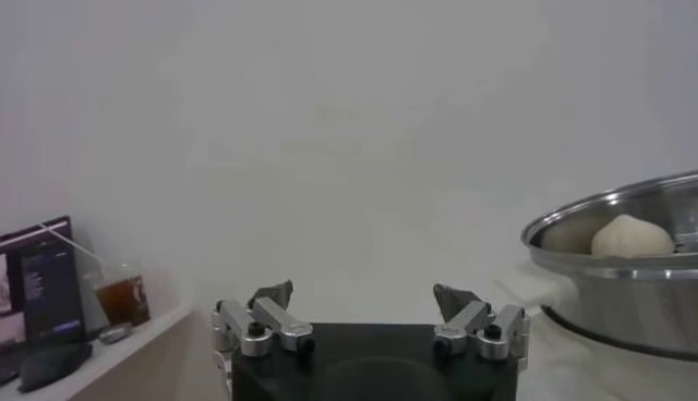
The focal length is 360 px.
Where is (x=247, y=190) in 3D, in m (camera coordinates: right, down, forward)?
(-0.207, -0.024, 0.718)

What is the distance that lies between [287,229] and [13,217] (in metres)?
0.598

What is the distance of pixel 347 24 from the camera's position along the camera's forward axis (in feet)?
2.205

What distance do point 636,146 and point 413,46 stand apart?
1.460 feet

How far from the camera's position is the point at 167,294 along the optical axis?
75.2 centimetres

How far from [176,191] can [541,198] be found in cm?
71.9

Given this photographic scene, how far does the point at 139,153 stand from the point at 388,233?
532mm

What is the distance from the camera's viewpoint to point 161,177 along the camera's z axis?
28.70 inches

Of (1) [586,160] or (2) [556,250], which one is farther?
(1) [586,160]

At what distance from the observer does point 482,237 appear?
27.12 inches

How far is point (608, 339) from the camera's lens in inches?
11.35

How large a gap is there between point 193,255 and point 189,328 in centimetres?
15.8

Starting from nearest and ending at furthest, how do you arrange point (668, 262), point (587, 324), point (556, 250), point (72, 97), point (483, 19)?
point (668, 262) → point (587, 324) → point (556, 250) → point (483, 19) → point (72, 97)

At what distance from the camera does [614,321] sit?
0.915ft

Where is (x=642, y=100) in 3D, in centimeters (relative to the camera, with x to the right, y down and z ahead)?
(52.6, -18.2, 63.9)

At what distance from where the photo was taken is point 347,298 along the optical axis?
721 millimetres

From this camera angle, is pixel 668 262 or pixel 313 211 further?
pixel 313 211

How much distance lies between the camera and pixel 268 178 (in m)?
0.712

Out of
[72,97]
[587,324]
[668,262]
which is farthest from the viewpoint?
[72,97]

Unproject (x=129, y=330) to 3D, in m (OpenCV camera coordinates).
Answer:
(-0.383, 0.222, 0.614)

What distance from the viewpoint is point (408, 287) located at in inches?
27.91

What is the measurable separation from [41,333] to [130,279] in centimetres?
23.4

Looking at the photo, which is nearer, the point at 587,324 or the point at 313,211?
the point at 587,324
